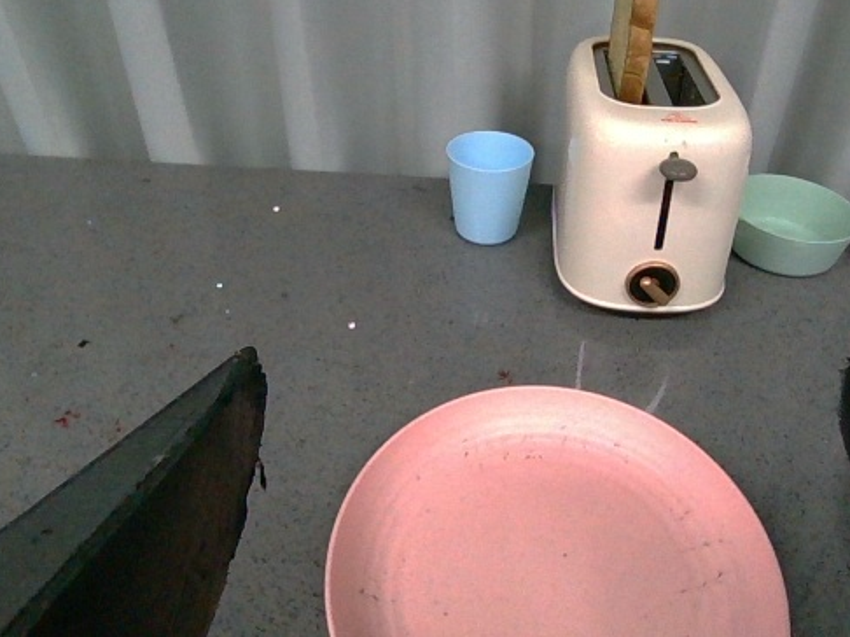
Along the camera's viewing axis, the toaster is 48.5 centimetres out.
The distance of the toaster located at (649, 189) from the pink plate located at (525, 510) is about 22.6 centimetres.
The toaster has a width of 12.9 centimetres.
